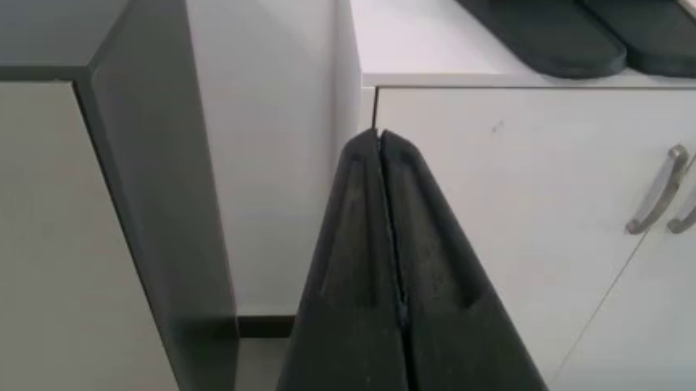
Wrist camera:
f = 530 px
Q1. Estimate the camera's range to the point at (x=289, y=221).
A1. About 89.4 centimetres.

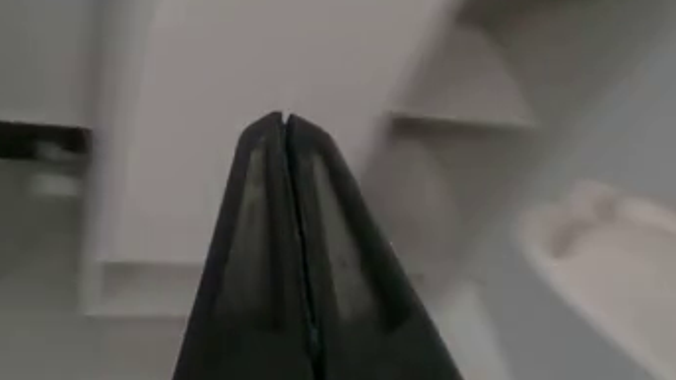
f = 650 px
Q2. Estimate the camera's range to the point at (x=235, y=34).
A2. About 55.2 centimetres.

